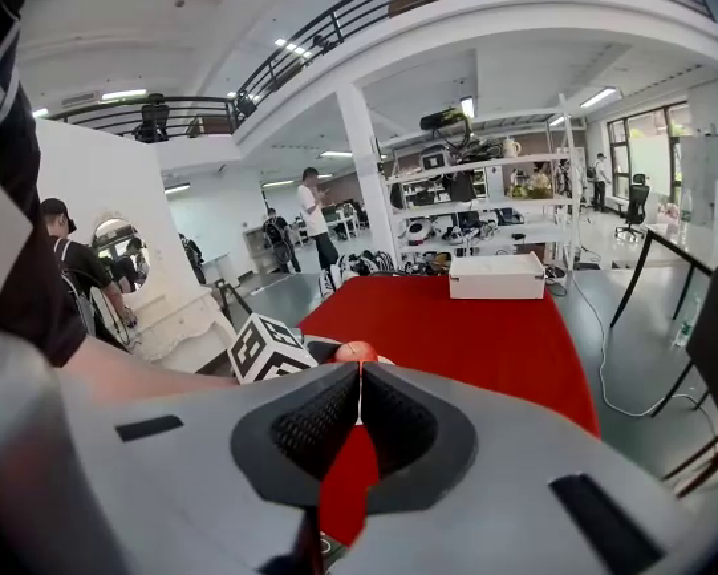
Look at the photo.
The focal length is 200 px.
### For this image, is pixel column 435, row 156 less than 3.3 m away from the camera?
Yes

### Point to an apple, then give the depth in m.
column 355, row 353, 0.33 m

